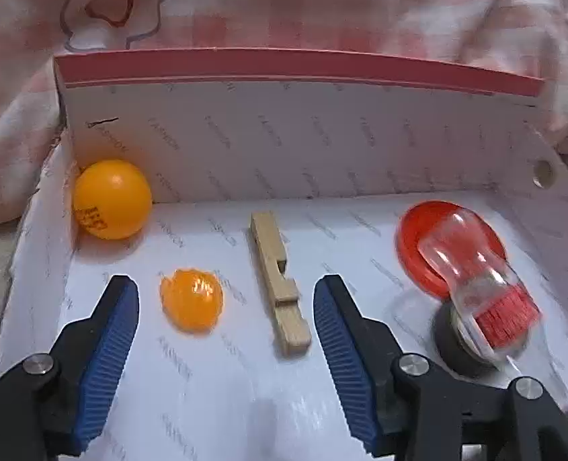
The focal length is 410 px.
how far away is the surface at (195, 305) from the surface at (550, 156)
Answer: 22.4 cm
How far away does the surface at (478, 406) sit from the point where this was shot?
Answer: 7.6 cm
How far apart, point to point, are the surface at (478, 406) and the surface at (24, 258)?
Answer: 14.6 cm
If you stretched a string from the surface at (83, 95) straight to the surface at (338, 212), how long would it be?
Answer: 15.0 cm
